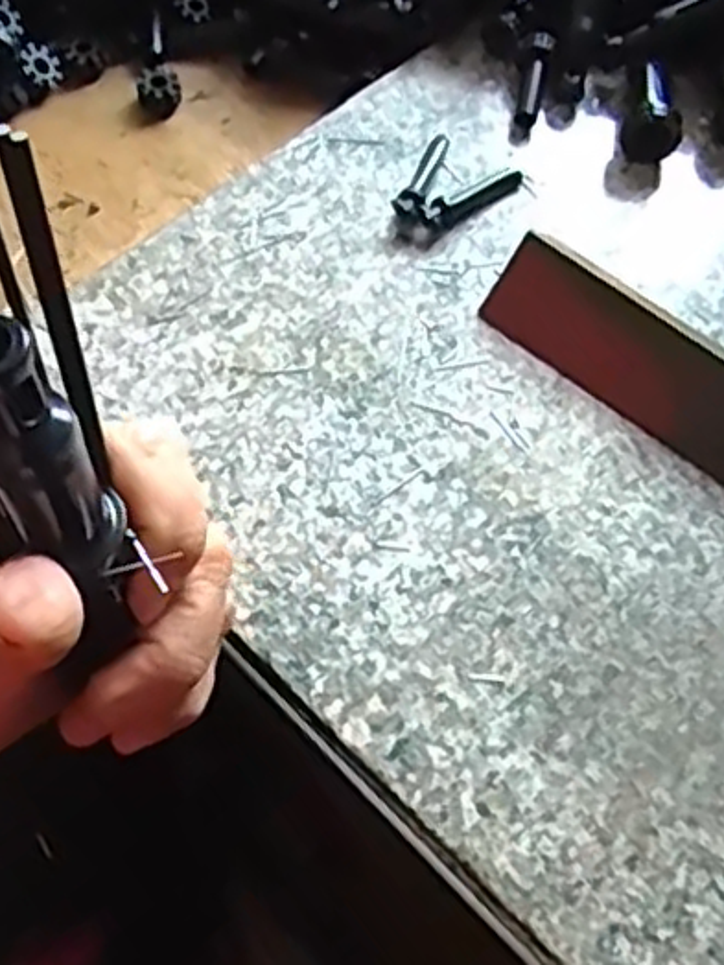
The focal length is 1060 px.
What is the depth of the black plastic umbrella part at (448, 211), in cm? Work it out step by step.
Endpoints: (398, 235), (525, 176)
Real size ≈ 5.5 cm
Size in the image = √((525 − 398)² + (235 − 176)²) = 140 px
Depth = focal length × real size ÷ size in the image = 1060 × 5.5 ÷ 140 = 41.6 cm
